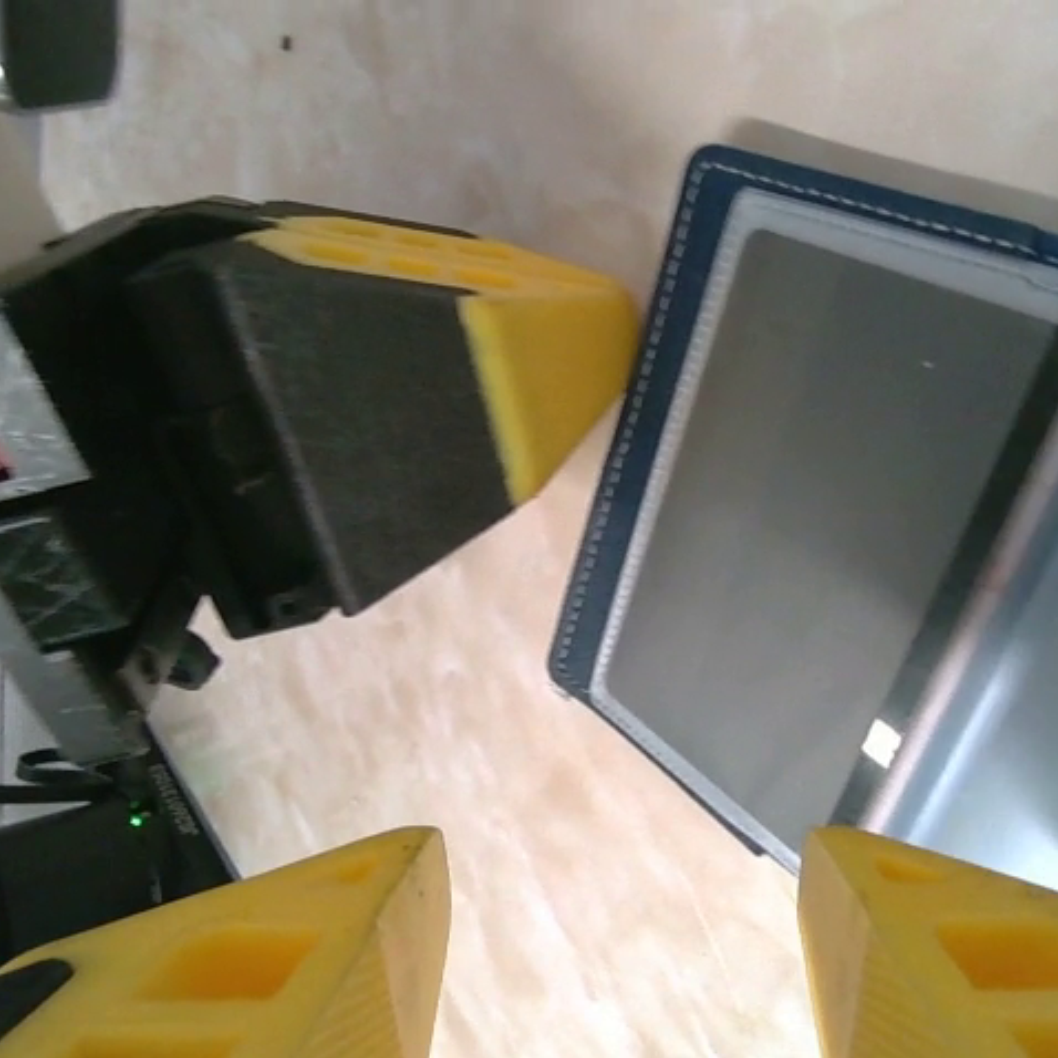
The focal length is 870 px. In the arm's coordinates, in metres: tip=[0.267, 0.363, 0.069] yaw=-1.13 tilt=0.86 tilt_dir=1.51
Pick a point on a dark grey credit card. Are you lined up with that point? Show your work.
Dark grey credit card: at (831, 521)
Where the gripper would land if it went straight down: (865, 760)
Offset right in the image ≈ -0.007 m
Offset up in the image ≈ 0.035 m
Image right, in the arm's axes = (cos(yaw), sin(yaw)) = (cos(-1.13), sin(-1.13)) = (0.427, -0.904)
Image up, in the arm's axes = (-sin(yaw), cos(yaw)) = (0.904, 0.427)
Move = offset right · image right + offset up · image up = -0.007 · (0.427, -0.904) + 0.035 · (0.904, 0.427) = (0.029, 0.021) m
Target = tip + move = (0.267, 0.363) + (0.029, 0.021) = (0.296, 0.384) m
Distance to move = √(0.029² + 0.021²) = 0.036 m
Lined up (within 0.02 m)? 0.036 ≥ 0.02, so no
